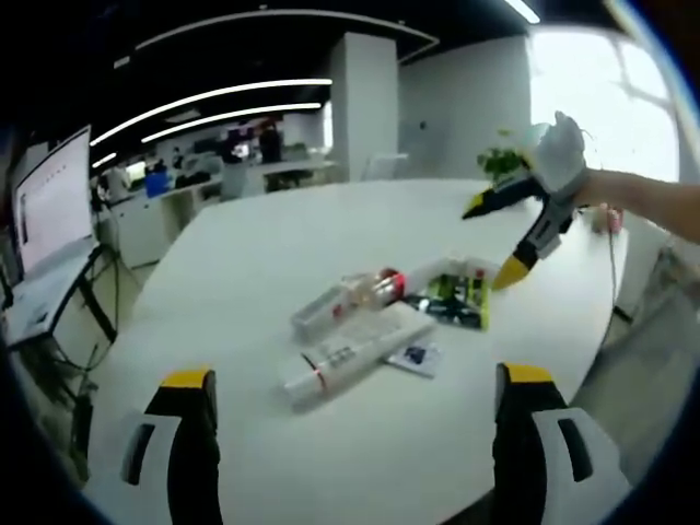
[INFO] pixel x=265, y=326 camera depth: 27.9 centimetres.
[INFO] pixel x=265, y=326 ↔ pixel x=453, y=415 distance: 24.2 centimetres.
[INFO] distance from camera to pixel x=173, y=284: 35.8 centimetres.
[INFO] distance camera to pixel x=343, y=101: 242.9 centimetres.
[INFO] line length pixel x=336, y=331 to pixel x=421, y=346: 10.2 centimetres.
